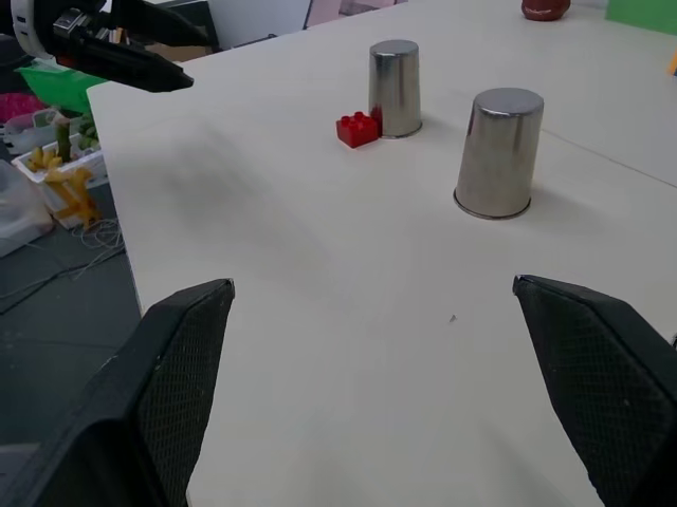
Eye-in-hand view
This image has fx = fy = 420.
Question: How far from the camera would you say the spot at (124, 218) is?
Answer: 358 millimetres

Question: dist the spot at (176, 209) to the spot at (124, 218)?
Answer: 46 millimetres

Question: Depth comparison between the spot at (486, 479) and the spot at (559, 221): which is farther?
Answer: the spot at (559, 221)

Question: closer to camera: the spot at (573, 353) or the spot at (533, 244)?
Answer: the spot at (573, 353)

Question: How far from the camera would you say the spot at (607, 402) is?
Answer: 69 millimetres

